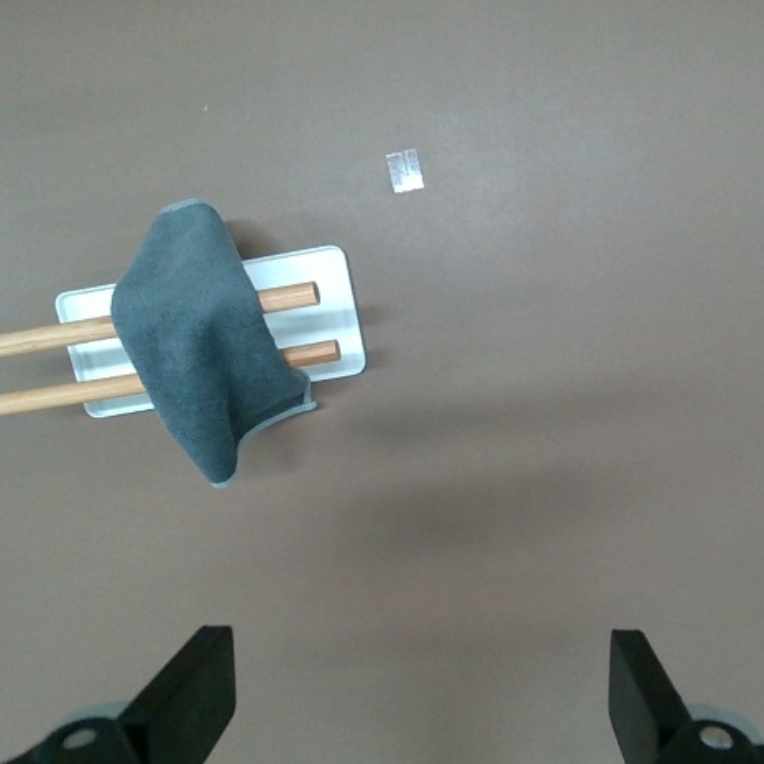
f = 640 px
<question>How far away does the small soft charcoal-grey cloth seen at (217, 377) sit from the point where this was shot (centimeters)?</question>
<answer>40.6 cm</answer>
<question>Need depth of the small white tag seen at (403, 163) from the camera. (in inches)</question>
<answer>19.8 in</answer>
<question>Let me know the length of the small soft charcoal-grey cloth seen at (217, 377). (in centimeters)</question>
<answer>15.4 cm</answer>
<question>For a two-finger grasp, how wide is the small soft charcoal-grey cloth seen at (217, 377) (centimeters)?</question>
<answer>8.3 cm</answer>
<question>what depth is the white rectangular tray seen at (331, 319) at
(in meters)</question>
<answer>0.521 m</answer>
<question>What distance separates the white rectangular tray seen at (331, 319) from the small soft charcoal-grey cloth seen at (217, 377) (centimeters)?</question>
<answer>13.5 cm</answer>
